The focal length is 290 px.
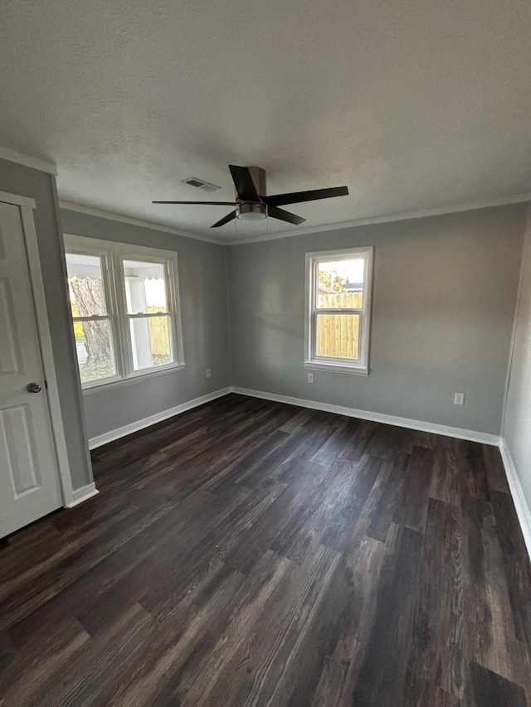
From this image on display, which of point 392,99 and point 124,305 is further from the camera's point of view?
point 124,305

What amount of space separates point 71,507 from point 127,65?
277 centimetres

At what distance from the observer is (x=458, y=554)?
5.83 feet

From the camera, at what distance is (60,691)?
3.80ft

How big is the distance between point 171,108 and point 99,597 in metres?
2.56

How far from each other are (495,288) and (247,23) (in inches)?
119

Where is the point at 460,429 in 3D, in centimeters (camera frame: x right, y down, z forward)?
(215, 84, 320)

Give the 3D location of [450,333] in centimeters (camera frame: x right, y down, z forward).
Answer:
(199, -21, 312)

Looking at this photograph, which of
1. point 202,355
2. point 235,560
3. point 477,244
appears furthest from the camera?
point 202,355

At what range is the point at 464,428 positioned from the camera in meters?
3.18

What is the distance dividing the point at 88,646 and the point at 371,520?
172cm

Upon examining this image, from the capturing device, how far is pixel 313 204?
285cm

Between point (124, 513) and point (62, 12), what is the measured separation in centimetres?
266

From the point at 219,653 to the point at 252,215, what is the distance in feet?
8.04

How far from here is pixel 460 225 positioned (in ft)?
9.71

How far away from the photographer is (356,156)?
1958 millimetres

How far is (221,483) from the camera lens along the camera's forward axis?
8.20ft

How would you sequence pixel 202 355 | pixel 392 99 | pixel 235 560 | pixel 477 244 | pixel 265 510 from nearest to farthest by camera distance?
pixel 392 99 < pixel 235 560 < pixel 265 510 < pixel 477 244 < pixel 202 355

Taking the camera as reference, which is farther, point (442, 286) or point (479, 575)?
point (442, 286)

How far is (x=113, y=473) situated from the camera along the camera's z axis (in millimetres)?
2676

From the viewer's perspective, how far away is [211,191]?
254 centimetres

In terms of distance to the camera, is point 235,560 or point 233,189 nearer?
point 235,560

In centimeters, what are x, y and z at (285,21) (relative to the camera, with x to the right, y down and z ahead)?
(7, -115, 101)
